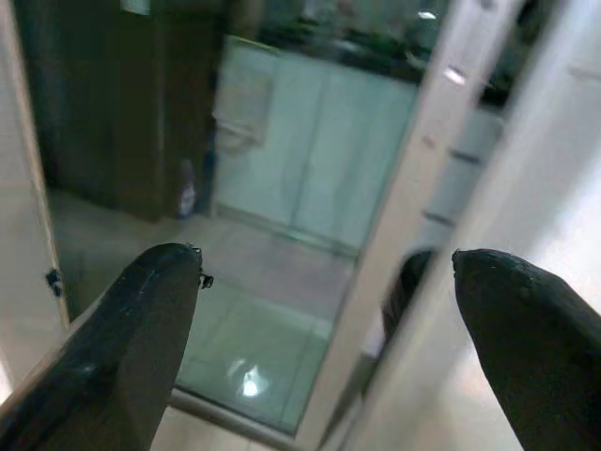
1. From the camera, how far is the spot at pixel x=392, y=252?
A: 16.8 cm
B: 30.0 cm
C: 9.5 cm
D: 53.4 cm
D
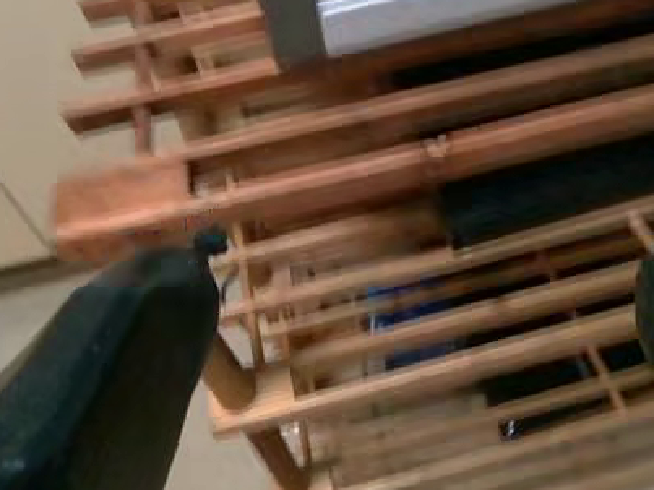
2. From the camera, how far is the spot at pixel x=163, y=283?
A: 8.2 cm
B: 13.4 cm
A
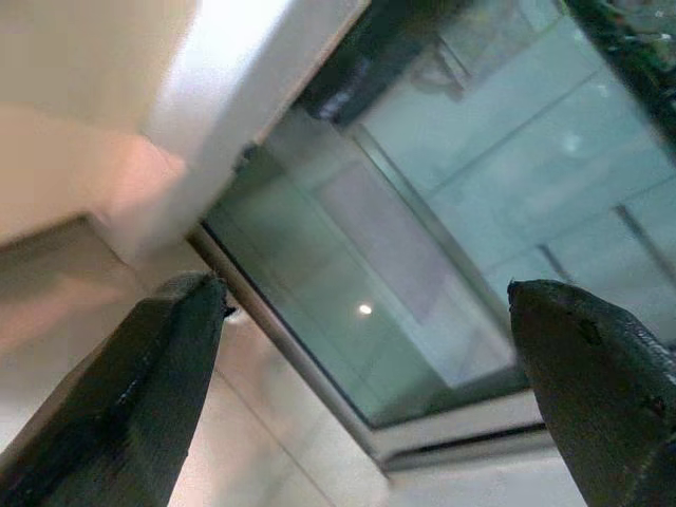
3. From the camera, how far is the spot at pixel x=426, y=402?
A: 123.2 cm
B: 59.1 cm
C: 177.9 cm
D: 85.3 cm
D
